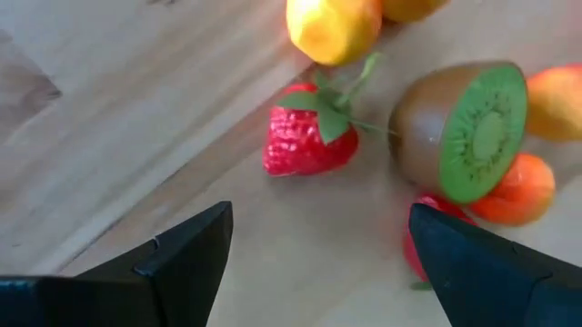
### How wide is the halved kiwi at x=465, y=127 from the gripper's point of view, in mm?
48

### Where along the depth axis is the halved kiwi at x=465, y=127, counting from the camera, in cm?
8.9

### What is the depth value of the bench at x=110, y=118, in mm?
103

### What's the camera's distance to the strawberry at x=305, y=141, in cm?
9.1

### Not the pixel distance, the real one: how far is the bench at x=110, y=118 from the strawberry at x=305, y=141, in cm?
7.0

